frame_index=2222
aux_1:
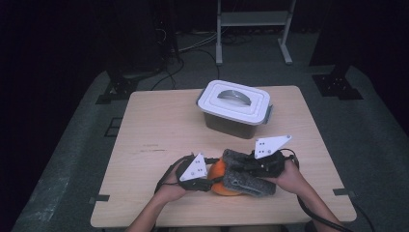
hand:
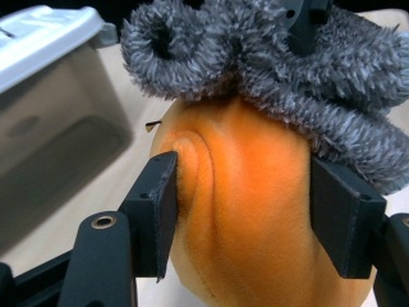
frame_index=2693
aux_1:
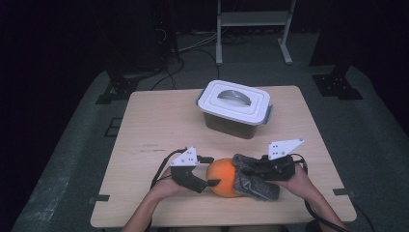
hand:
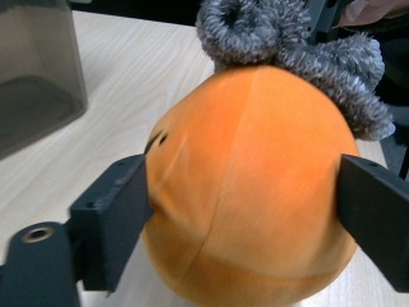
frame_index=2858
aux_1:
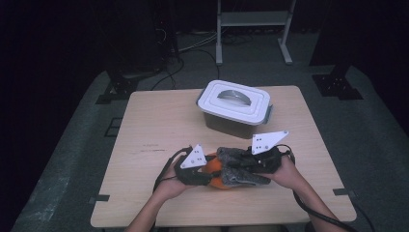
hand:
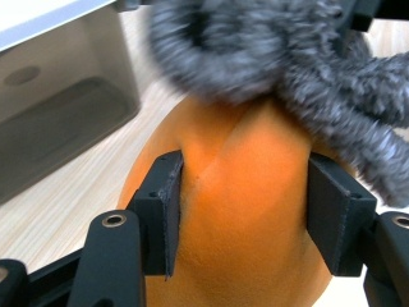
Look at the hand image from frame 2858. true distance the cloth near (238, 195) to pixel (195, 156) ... 0.02 metres
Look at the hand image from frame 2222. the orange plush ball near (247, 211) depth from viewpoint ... 0.08 metres
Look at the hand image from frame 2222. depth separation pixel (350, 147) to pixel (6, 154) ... 0.15 metres
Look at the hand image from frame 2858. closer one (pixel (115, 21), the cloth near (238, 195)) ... the cloth near (238, 195)
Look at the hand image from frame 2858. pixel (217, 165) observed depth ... 0.08 metres
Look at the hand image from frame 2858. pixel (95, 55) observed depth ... 0.24 metres
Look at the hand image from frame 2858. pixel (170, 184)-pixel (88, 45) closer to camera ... pixel (170, 184)
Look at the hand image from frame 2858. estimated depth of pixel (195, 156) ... 0.09 metres
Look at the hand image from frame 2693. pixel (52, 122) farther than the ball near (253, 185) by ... 0.18 metres
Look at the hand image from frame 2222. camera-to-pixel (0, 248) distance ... 0.25 metres
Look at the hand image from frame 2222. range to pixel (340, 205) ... 0.07 metres
